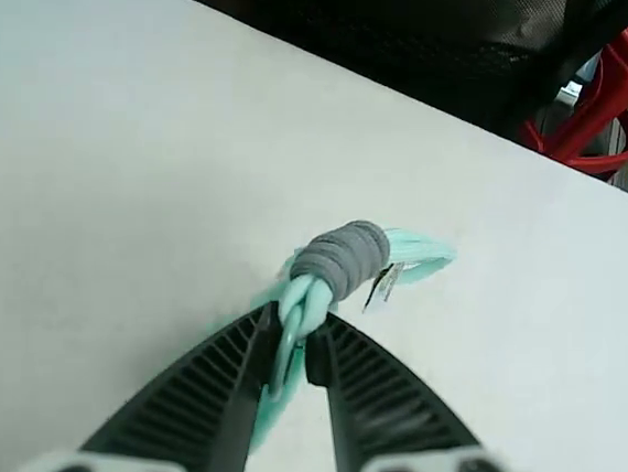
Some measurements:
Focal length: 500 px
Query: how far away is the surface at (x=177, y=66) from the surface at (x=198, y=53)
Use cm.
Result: about 2.4 cm
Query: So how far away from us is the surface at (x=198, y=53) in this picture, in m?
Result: about 0.451 m
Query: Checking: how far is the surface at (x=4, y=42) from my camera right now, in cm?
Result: about 41.7 cm
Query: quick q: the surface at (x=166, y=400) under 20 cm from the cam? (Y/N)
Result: Y
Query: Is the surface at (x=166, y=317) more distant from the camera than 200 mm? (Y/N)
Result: Y
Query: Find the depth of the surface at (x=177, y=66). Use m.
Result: about 0.441 m
